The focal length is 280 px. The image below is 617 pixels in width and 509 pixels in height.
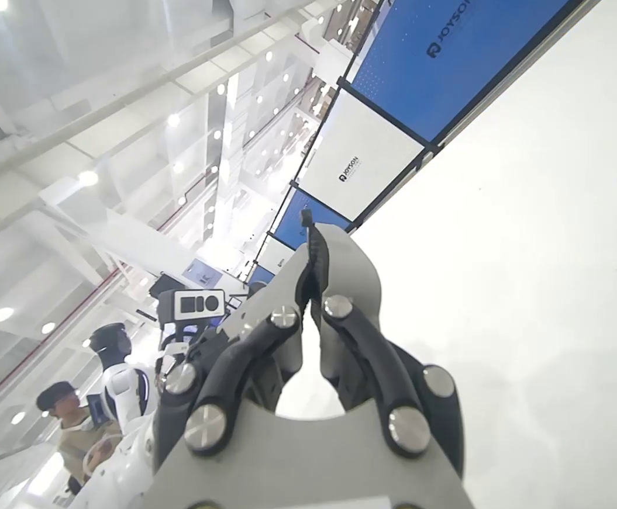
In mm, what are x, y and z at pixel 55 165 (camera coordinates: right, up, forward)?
(-4894, 1754, 5202)

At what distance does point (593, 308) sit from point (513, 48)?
97.17 inches

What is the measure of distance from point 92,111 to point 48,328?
5.732 metres

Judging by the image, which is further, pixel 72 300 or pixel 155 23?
pixel 72 300

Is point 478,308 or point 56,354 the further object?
point 56,354

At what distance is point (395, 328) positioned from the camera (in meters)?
0.307

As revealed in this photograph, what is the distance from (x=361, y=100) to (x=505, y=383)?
8.628ft

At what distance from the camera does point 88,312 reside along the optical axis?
7.515 m

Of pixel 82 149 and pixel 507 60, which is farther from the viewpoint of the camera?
pixel 82 149

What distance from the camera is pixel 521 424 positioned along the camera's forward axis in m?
0.141

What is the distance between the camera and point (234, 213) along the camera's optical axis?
8731 millimetres

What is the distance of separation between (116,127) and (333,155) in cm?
548.1

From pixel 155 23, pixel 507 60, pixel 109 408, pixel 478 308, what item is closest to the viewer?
pixel 478 308

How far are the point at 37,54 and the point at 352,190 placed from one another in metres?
6.364

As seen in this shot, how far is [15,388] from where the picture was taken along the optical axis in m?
6.761

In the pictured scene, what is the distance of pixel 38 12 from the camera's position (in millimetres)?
4483

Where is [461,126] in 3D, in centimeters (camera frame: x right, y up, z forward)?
(131.5, 109.6, 216.5)

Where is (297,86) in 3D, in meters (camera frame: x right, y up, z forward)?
(-0.303, 5.771, 8.851)

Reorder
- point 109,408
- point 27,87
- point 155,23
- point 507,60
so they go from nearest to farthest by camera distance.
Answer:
1. point 109,408
2. point 507,60
3. point 27,87
4. point 155,23

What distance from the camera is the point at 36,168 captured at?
5.107 m

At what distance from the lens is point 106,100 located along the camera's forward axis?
6.114 m

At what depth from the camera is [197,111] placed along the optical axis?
23.851ft

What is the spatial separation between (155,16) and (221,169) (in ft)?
12.254
